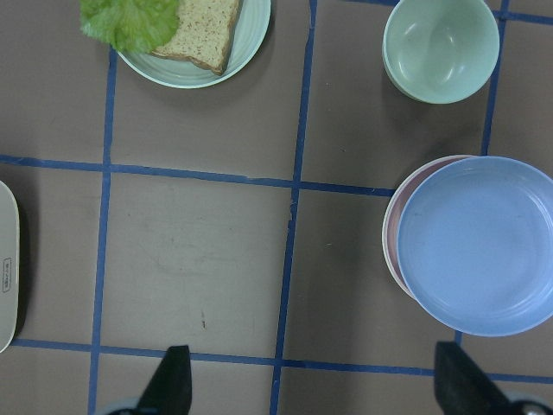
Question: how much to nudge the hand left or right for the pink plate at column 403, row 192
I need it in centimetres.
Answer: That's 13.9 cm to the right.

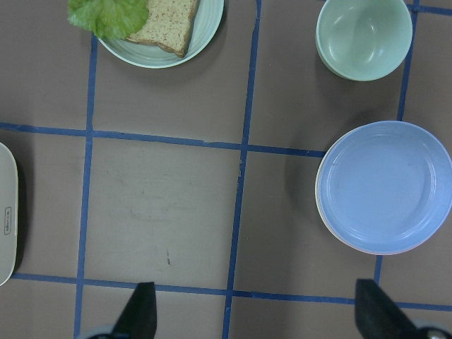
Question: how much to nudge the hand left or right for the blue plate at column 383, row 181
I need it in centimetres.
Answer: That's 23.2 cm to the right.

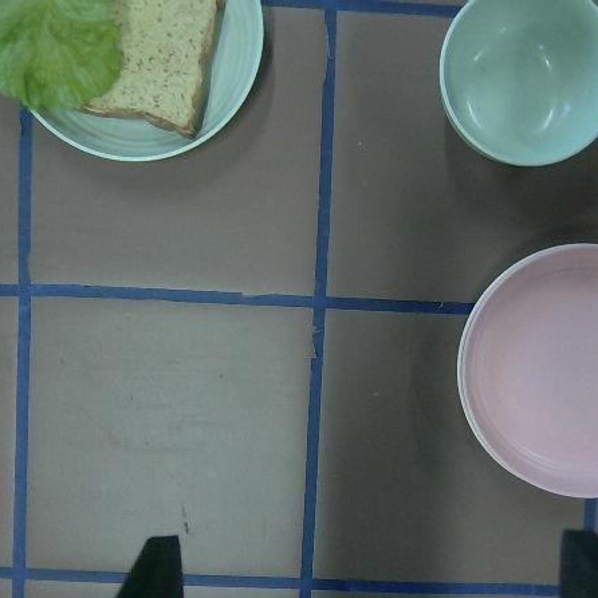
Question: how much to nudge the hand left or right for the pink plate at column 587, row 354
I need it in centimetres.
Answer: That's 20.7 cm to the right.

